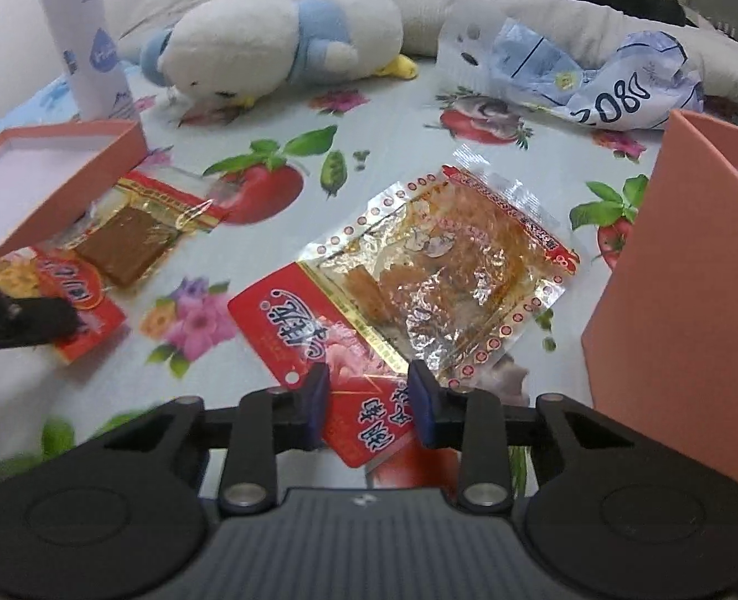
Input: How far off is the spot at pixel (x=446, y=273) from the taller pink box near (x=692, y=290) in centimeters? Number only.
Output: 12.2
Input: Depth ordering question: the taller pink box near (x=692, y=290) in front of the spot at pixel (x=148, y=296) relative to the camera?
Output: yes
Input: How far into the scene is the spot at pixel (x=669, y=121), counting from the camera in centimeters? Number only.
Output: 9.9
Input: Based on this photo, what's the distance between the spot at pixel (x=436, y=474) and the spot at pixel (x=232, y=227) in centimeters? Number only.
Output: 18.0
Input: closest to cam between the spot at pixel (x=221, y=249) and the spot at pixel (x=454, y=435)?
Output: spot at pixel (x=454, y=435)
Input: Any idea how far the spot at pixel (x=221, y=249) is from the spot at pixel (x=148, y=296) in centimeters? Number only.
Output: 5.1
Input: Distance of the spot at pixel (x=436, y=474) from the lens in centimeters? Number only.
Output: 14.4
